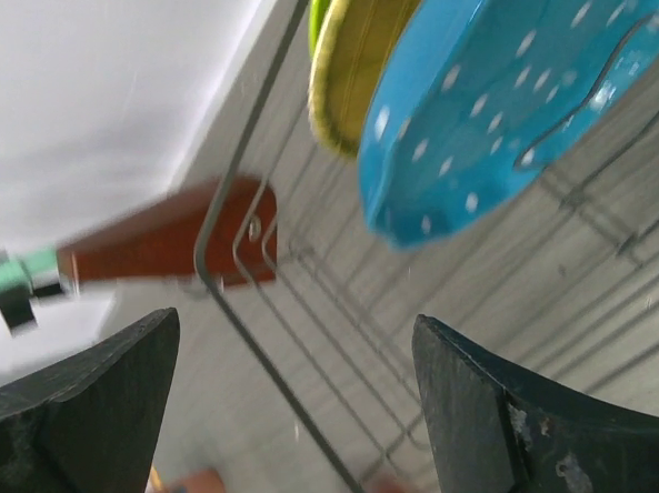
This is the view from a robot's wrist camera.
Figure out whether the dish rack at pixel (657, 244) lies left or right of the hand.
right
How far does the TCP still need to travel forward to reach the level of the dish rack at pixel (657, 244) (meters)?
0.104m
